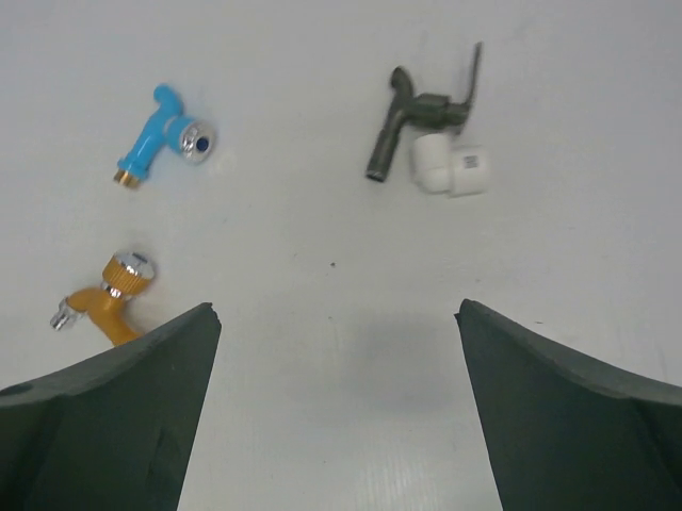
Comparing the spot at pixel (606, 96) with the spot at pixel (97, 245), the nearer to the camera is the spot at pixel (606, 96).
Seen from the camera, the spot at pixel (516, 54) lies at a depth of 37.3 centimetres.
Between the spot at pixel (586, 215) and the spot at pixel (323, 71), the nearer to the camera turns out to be the spot at pixel (586, 215).
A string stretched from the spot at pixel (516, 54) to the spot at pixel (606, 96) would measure 8.5 centimetres.
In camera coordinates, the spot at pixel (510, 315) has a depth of 33.6 centimetres.
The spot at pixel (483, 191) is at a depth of 35.2 centimetres.
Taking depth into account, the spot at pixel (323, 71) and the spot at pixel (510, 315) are 28.3 centimetres apart.
